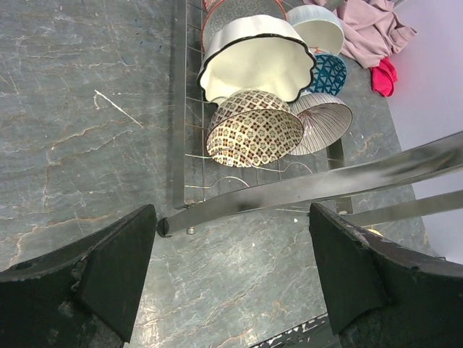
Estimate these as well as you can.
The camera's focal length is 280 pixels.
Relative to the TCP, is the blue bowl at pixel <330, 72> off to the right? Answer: yes
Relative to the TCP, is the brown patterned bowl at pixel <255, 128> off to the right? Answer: yes
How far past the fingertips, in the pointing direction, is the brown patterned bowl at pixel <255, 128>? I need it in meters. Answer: around 0.184 m
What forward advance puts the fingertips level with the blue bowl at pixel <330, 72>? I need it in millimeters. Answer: around 288 mm
